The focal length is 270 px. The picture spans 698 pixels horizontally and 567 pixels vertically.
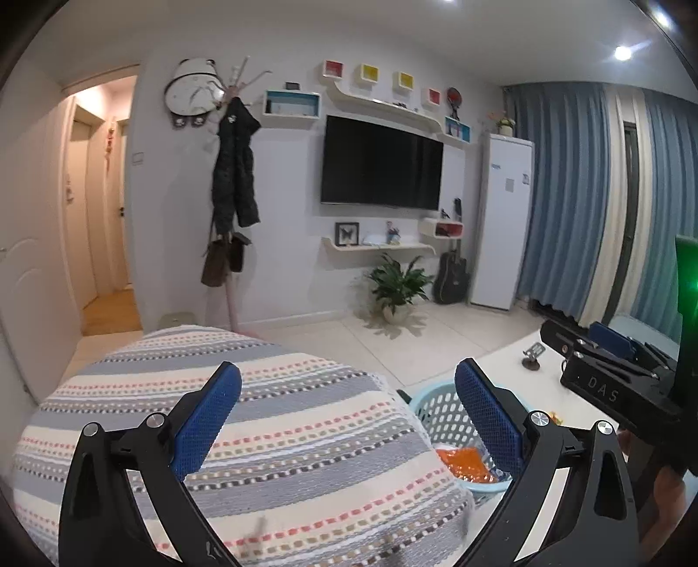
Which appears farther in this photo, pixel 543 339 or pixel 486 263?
pixel 486 263

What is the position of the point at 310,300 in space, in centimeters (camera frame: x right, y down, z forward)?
(-29.2, 8.6, 201.9)

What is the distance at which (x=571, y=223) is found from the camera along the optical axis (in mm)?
1853

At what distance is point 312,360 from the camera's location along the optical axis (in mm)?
423

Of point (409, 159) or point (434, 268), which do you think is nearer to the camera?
point (409, 159)

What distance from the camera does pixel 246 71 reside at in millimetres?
1228

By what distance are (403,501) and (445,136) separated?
8.442 ft

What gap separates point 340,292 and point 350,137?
1177 mm

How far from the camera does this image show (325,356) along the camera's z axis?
1.661 m

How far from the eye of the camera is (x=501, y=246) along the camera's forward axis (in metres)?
2.230

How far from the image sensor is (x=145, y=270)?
1.404 m

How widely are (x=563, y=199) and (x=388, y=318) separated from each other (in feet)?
6.899

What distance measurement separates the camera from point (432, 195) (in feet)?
6.970

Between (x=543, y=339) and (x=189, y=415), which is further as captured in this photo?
(x=543, y=339)

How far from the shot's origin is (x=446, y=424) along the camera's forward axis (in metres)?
0.516

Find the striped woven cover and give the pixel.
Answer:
(244, 436)

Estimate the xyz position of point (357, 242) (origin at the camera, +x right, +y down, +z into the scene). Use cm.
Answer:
(6.1, -35.3, 200.1)

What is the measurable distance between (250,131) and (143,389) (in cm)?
127.1
